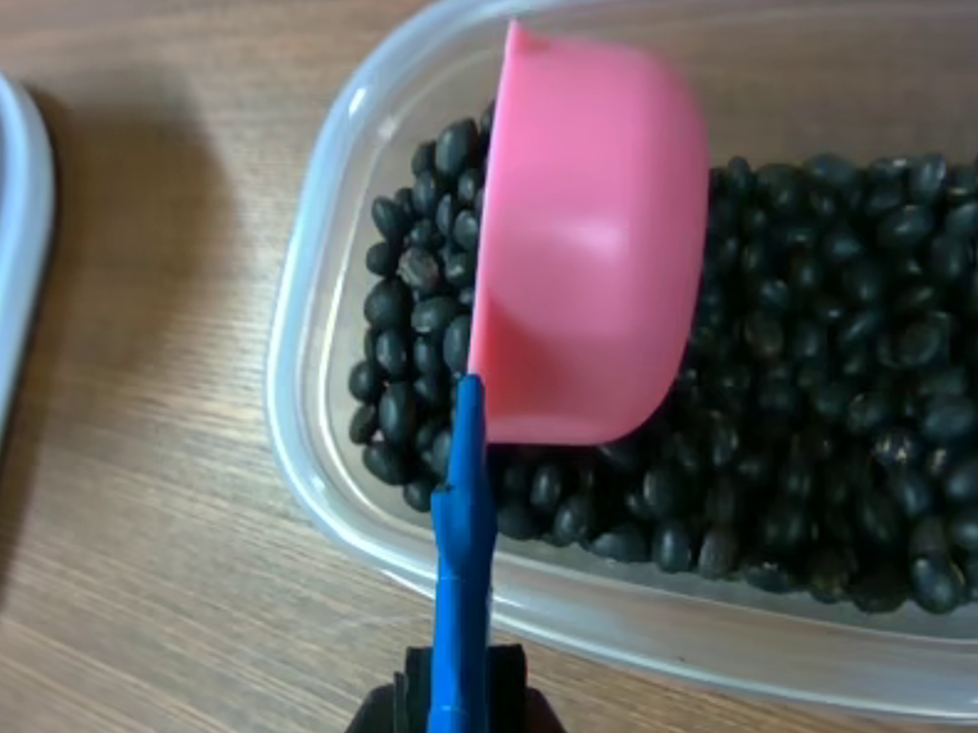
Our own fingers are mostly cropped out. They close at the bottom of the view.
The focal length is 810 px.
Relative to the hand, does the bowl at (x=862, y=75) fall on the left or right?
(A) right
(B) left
A
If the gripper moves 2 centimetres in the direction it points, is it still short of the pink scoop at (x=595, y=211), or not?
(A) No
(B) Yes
B
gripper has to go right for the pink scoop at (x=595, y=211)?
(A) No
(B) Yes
B
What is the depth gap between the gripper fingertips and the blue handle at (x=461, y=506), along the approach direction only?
0.7 centimetres
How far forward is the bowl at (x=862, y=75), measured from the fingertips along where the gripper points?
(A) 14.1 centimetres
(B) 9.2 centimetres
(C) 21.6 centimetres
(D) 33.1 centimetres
A
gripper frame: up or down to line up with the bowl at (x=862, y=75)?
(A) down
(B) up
B
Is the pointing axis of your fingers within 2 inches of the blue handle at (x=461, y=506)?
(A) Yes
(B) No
A
